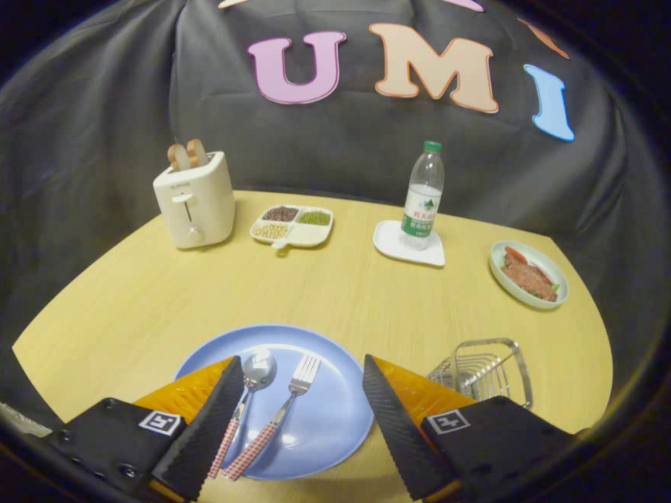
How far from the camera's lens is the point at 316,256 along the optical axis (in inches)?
17.47

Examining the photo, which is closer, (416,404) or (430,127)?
(416,404)

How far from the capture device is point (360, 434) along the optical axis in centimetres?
17.5

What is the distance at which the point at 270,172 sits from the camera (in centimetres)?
71.5

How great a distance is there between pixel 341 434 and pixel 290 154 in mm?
731

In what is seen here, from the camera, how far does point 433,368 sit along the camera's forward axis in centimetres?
26.3

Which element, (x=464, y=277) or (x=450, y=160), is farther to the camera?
(x=450, y=160)

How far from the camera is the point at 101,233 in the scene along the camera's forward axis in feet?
1.932

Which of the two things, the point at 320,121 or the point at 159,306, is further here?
the point at 320,121

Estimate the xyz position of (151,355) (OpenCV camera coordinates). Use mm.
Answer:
(-241, 158, 241)

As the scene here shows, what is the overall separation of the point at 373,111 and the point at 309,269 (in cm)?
49.9

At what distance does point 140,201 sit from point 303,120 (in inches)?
25.36

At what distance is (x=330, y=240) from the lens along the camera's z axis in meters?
0.488

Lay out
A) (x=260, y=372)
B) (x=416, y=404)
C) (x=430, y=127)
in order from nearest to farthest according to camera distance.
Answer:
(x=416, y=404)
(x=260, y=372)
(x=430, y=127)

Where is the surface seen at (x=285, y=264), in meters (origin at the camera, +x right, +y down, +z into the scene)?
(-0.085, 0.025, 0.422)

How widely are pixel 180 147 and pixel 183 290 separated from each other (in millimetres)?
338

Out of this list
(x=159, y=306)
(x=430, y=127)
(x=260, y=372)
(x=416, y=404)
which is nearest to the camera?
(x=416, y=404)

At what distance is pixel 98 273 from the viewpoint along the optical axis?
1.184ft

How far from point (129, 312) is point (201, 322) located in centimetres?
14.6

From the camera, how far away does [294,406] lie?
0.211 meters

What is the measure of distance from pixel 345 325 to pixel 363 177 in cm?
50.5

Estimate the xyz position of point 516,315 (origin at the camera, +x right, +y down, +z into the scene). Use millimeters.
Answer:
(306, 115, 328)

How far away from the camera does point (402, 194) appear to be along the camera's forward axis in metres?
0.683
